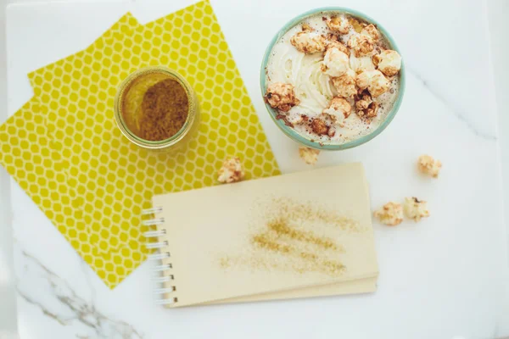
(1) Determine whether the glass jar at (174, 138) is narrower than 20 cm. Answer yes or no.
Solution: Yes.
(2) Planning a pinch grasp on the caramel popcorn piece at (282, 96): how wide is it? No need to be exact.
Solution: It measures about 2 cm.
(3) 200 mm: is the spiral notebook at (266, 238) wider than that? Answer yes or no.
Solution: No.
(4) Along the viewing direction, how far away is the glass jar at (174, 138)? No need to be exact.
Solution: Roughly 58 cm from the viewpoint.
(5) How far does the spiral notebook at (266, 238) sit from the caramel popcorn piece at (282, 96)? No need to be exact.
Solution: Around 14 cm, point to point.
